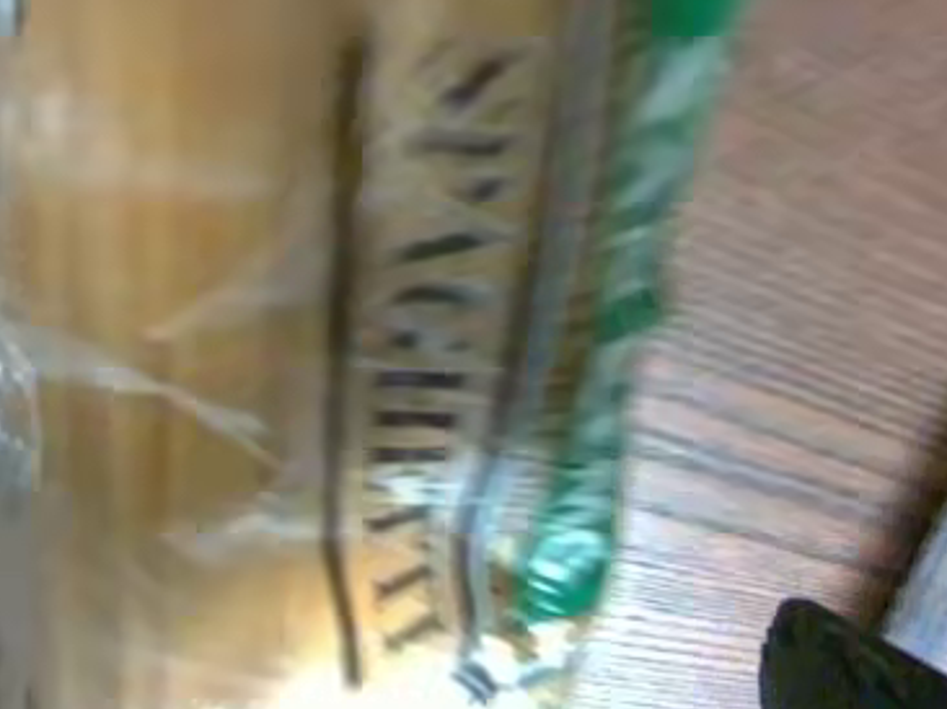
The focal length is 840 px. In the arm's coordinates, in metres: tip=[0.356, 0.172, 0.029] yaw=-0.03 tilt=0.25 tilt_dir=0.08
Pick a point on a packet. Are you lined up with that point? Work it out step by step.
Packet: pixel (309, 314)
Going straight down, the gripper lands at: (298, 475)
Offset right in the picture ~ 0.001 m
Offset up in the picture ~ 0.028 m
Picture right, in the arm's axes = (cos(yaw), sin(yaw)) = (cos(-0.03), sin(-0.03)) = (1.000, -0.030)
Picture up, in the arm's axes = (-sin(yaw), cos(yaw)) = (0.030, 1.000)
Move = offset right * picture right + offset up * picture up = 0.001 * (1.000, -0.030) + 0.028 * (0.030, 1.000) = (0.002, 0.028) m
Goal = tip + move = (0.356, 0.172) + (0.002, 0.028) = (0.358, 0.200) m
Distance to move = sqrt(0.002**2 + 0.028**2) = 0.028 m
Lined up (within 0.02 m)? 0.028 >= 0.02, so no
